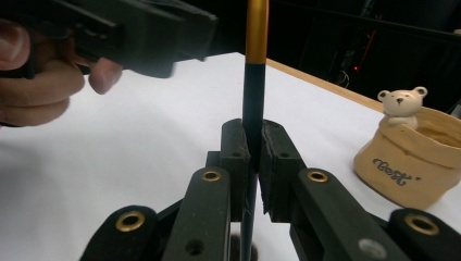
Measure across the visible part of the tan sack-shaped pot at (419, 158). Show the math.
Real span ≈ 10.1 cm
Opposite edges: (395, 202), (429, 108)
Span in pixels = sqrt((429 - 395)^2 + (202 - 108)^2) = 100 px
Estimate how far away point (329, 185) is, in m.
0.066
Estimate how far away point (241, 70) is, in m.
0.516
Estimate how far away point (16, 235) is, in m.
0.179
